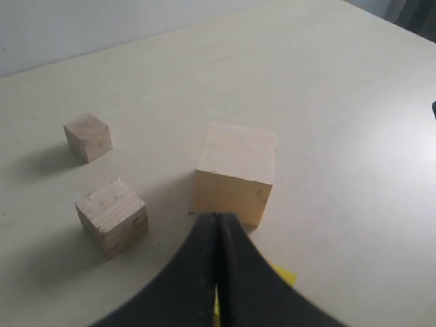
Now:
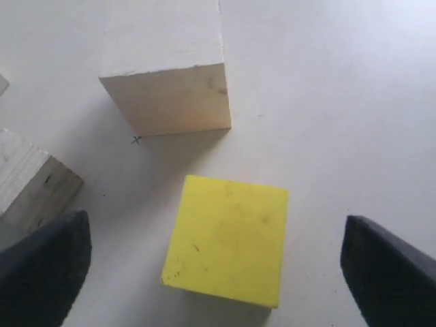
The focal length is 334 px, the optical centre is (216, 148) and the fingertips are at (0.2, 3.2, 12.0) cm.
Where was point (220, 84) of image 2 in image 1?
[265, 196]
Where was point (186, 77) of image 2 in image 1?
[247, 185]
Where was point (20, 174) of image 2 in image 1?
[123, 210]
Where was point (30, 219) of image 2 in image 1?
[113, 243]
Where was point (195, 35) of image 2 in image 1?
[258, 163]
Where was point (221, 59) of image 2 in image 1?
[271, 182]
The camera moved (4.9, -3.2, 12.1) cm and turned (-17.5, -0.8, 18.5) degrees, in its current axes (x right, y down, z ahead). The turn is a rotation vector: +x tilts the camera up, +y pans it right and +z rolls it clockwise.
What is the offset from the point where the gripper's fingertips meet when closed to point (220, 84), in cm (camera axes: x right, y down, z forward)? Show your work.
In image 1: (265, 196)
Lens distortion: small
Without the rotation = (265, 196) rotated by (17.5, 0.8, -18.5) degrees = (267, 76)
Disparity in x = 267 - 220 = 47 px
Pixels from centre = 267 - 216 = 51 px
Depth = (focal length × move right - pixels from centre × move ahead) / disparity = (334 × 4.9 - 51 × 12.1) / 47 = (1636.6 - 617.1) / 47 = 1019.5 / 47 = 21.7 cm
Right of the camera = (x - centre x) × depth / focal length = (220 - 216) × 21.7 / 334 = 0.3 cm
Down from the camera = (y - centre y) × depth / focal length = (84 - 148) × 21.7 / 334 = -4.2 cm
From the fingertips = (right, down, depth) - fingertips = (0.3, -4.2, 21.7) - (0.2, 3.2, 12.0) = (0.1, -7.4, 9.7) cm
Between the fingers? no
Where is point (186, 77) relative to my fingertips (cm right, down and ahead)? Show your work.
In image 1: (247, 185)
Lens distortion: small
Without the rotation = (247, 185) rotated by (17.5, 0.8, -18.5) degrees = (246, 71)
Disparity in x = 246 - 186 = 60 px
Pixels from centre = 246 - 216 = 30 px
Depth = (focal length × move right - pixels from centre × move ahead) / disparity = (334 × 4.9 - 30 × 12.1) / 60 = (1636.6 - 363) / 60 = 1273.6 / 60 = 21.2 cm
Right of the camera = (x - centre x) × depth / focal length = (186 - 216) × 21.2 / 334 = -1.9 cm
Down from the camera = (y - centre y) × depth / focal length = (77 - 148) × 21.2 / 334 = -4.5 cm
From the fingertips = (right, down, depth) - fingertips = (-1.9, -4.5, 21.2) - (0.2, 3.2, 12.0) = (-2.1, -7.7, 9.2) cm
Between the fingers? no
